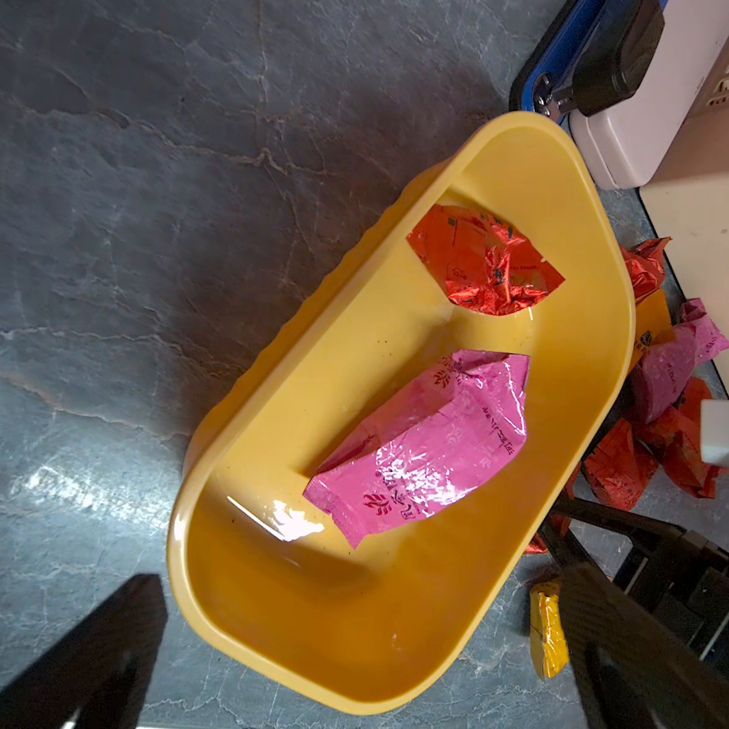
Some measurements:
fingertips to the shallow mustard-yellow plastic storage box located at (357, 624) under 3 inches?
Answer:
no
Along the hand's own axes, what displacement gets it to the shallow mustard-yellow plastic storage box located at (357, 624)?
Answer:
0.1 inches to the left; 5.1 inches down; 2.9 inches forward
